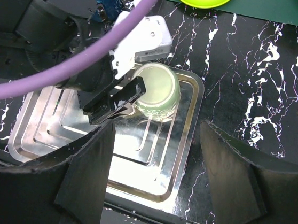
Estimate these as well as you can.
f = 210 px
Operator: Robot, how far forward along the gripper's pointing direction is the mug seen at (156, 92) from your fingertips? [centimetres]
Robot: 13.4
